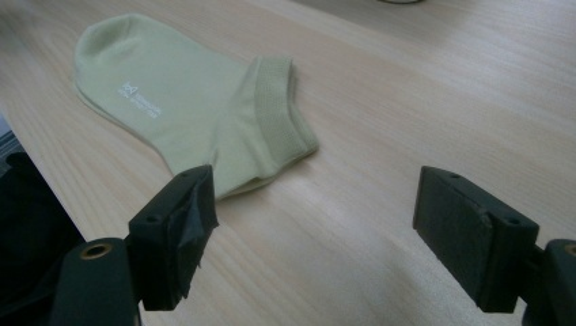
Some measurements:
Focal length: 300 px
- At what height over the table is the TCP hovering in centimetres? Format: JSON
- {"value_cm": 3.0}
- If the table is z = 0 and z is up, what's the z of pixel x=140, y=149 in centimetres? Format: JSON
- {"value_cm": 0.0}
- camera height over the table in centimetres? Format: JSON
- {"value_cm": 13.1}
